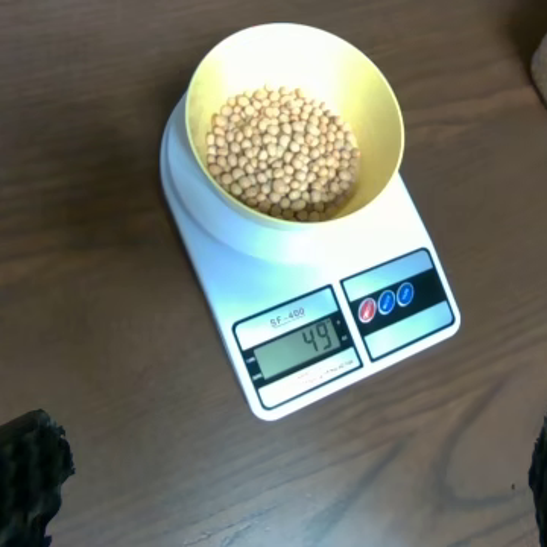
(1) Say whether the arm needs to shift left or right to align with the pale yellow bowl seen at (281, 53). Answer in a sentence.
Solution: Aligning the TCP with the pale yellow bowl seen at (281, 53) requires a shift to the left.
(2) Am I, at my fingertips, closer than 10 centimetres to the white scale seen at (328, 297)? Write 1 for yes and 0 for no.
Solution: 0
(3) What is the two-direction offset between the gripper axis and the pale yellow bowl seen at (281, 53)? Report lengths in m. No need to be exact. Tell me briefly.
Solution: It's 0.01 metres left and 0.06 metres up.
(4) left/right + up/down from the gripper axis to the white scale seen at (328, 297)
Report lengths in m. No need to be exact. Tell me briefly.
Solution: Move 0.02 metres right and 0.08 metres down.
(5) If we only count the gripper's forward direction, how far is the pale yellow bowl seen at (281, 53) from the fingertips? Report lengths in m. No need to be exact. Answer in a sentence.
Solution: Along the gripper's pointing direction, the pale yellow bowl seen at (281, 53) lies ahead of the fingertips by 0.24 metres.
